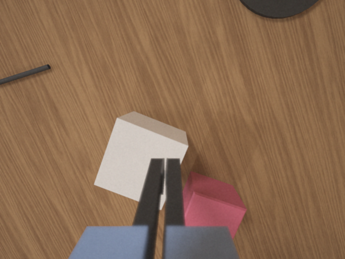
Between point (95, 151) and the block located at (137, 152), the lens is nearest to the block located at (137, 152).
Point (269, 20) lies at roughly 17.4 centimetres from the camera.
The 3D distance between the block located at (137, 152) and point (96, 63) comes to 10.0 centimetres.
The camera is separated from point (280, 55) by 17.9 centimetres.
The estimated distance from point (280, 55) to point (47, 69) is 21.2 centimetres.
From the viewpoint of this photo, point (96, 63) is 18.5 centimetres away.
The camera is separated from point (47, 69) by 18.4 centimetres.
